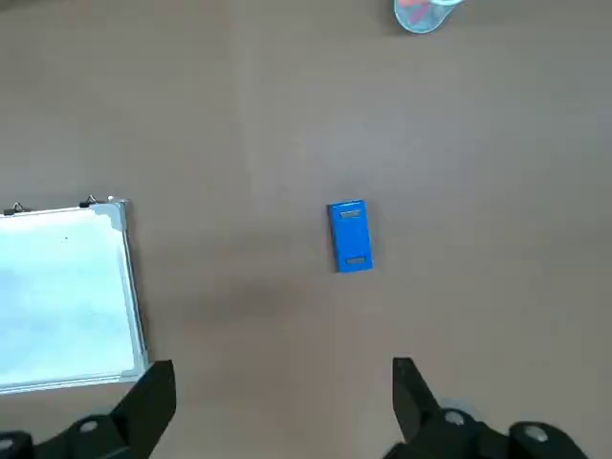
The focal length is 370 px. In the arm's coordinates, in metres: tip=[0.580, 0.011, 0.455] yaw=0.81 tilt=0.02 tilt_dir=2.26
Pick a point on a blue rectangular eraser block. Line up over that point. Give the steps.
Blue rectangular eraser block: pixel (347, 215)
Spot straight below the gripper: (302, 239)
Gap right in the picture ~ 0.069 m
Gap up in the picture ~ 0.039 m
Picture right, in the arm's axes = (cos(yaw), sin(yaw)) = (cos(0.81), sin(0.81)) = (0.689, 0.724)
Picture up, in the arm's axes = (-sin(yaw), cos(yaw)) = (-0.724, 0.689)
Move = gap right * picture right + gap up * picture up = 0.069 * (0.689, 0.724) + 0.039 * (-0.724, 0.689) = (0.019, 0.077) m
New position = tip + move = (0.580, 0.011) + (0.019, 0.077) = (0.599, 0.088) m
Length of the move = sqrt(0.019**2 + 0.077**2) = 0.079 m
Lined up before the move (within 0.02 m)? 0.079 >= 0.02, so no
